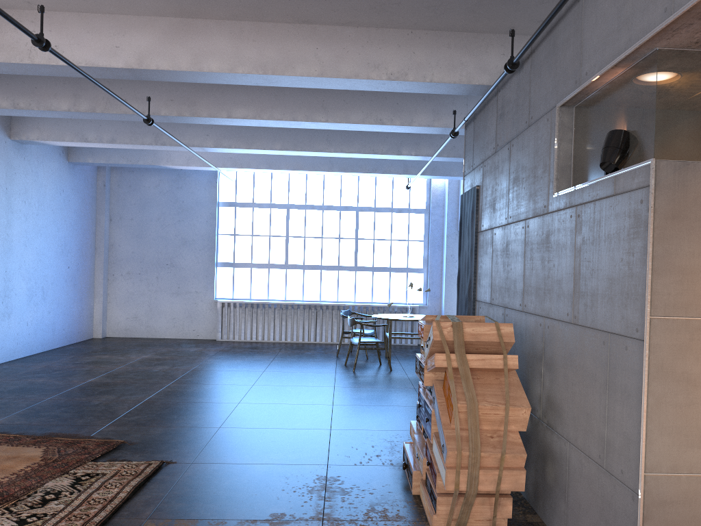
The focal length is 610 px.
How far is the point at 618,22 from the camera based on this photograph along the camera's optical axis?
3.08 m

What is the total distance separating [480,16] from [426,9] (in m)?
0.52

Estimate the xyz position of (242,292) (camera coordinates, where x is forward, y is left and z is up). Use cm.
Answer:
(1329, 293, -36)

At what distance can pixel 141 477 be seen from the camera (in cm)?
447

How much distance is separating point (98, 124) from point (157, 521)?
24.7ft

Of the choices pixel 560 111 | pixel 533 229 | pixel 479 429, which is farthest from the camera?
pixel 533 229

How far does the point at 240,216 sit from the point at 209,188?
2.88ft

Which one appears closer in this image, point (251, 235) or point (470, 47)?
point (470, 47)

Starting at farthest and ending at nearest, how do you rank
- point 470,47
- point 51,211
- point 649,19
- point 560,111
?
1. point 51,211
2. point 470,47
3. point 560,111
4. point 649,19

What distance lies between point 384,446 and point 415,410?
1.51 meters

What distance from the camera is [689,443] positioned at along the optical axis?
272 centimetres

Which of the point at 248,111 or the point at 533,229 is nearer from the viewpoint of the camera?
the point at 533,229

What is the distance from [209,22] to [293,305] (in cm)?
803

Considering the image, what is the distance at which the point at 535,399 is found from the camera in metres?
4.20

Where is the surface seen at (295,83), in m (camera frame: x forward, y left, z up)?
(6.09, 0.82, 1.94)

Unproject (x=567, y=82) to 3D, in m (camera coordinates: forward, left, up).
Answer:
(3.78, -1.19, 1.21)

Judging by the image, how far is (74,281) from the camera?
465 inches

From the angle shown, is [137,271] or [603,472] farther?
[137,271]

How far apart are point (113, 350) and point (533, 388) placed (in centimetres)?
904

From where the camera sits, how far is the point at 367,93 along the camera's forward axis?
7.73 metres

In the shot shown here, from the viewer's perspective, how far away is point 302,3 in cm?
541

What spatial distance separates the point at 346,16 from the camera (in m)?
5.66

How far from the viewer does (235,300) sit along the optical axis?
1313 cm
